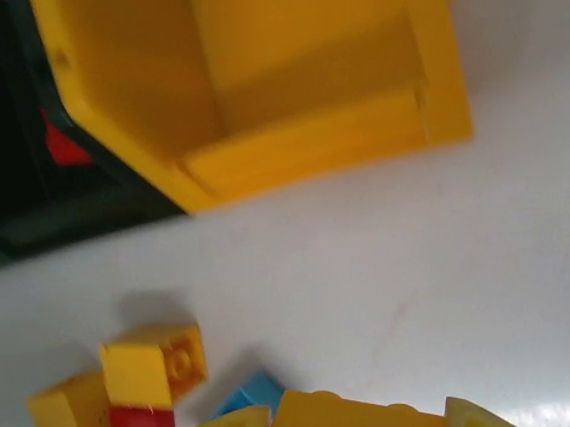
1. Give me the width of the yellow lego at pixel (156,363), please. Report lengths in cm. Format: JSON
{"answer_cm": 4.9}
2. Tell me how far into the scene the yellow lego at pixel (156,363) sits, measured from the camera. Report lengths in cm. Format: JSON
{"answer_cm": 22.7}
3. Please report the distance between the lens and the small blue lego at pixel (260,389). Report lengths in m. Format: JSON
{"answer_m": 0.232}
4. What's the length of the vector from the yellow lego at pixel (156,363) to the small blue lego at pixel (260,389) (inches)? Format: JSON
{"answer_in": 2.0}
